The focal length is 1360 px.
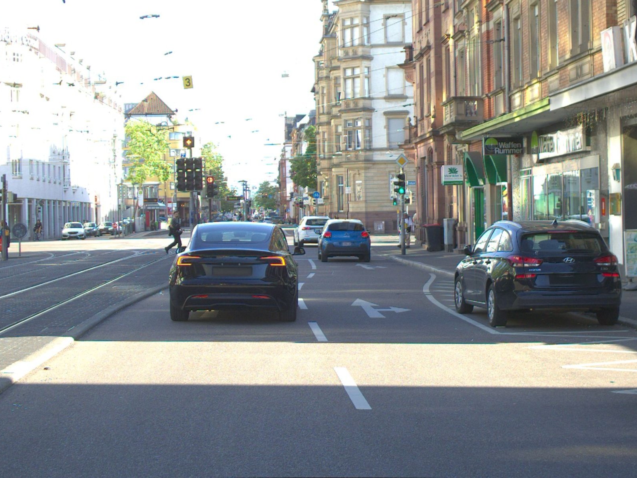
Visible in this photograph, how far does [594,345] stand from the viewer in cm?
1672

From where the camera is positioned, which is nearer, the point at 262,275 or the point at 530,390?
the point at 530,390

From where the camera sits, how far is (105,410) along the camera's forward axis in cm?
1085

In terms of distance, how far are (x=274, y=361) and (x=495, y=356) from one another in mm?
2543

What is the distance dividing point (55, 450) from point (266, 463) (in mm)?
1477

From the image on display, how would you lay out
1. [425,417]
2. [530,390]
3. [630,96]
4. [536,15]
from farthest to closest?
[536,15] → [630,96] → [530,390] → [425,417]

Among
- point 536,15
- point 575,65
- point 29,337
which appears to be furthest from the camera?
point 536,15

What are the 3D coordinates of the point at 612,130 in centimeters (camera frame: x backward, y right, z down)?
(-2954, 638, -233)

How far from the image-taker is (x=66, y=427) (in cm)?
996

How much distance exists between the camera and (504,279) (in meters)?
18.4

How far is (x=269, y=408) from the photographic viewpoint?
11.1 m

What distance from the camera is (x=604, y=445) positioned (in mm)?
9498

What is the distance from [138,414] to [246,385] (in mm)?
1927

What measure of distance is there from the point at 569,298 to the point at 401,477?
10331mm

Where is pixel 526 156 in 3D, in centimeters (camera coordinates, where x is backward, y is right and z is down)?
(-3873, 592, -233)

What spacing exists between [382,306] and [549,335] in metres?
6.05

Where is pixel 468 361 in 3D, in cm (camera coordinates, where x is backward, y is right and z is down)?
(-1497, 165, 133)

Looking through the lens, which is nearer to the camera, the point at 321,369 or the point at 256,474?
the point at 256,474

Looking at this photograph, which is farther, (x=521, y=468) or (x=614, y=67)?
(x=614, y=67)

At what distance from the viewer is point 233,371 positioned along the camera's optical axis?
44.7 feet

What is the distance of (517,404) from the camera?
38.1 ft

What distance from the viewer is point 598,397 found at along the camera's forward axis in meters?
12.0

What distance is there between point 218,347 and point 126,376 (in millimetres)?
2825
